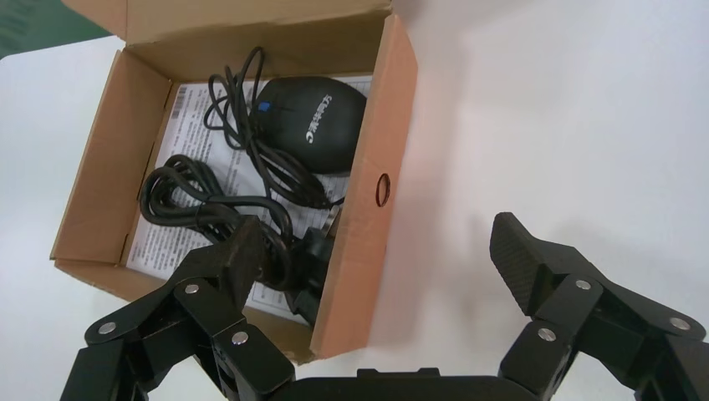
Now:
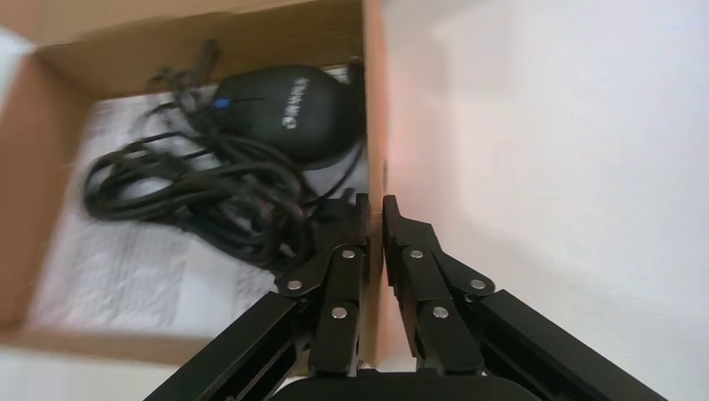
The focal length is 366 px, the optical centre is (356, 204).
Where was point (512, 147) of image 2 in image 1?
[517, 160]
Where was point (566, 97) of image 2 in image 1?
[564, 110]
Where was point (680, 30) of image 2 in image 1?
[670, 39]
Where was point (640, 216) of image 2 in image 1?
[640, 218]
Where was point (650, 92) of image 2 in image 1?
[644, 100]
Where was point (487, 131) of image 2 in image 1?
[492, 147]
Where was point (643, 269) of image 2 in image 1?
[646, 268]
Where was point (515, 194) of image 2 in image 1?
[522, 204]
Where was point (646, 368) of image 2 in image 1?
hidden
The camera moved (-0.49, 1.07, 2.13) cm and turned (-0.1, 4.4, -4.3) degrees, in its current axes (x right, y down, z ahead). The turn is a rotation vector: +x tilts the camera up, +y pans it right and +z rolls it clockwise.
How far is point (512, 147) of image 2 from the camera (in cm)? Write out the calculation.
Match in image 1: (517, 160)
Lens distortion: small
With the camera's turn undone = (517, 160) rotated by (0.1, -4.4, 4.3) degrees = (487, 171)
Shift in x = 487 - 512 = -25 px
Pixels from centre = 487 - 356 = 131 px
Depth = (focal length × move right - pixels from centre × move ahead) / shift = (366 × (-0.49) - 131 × 2.13) / (-25) = (-179.34 - 279.03) / (-25) = -458.37 / (-25) = 18.3 cm
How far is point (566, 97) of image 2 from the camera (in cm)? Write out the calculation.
Match in image 1: (564, 110)
Lens distortion: small
With the camera's turn undone = (564, 110) rotated by (0.1, -4.4, 4.3) degrees = (535, 127)
Shift in x = 535 - 566 = -31 px
Pixels from centre = 535 - 356 = 179 px
Depth = (focal length × move right - pixels from centre × move ahead) / shift = (366 × (-0.49) - 179 × 2.13) / (-31) = (-179.34 - 381.27) / (-31) = -560.61 / (-31) = 18.1 cm
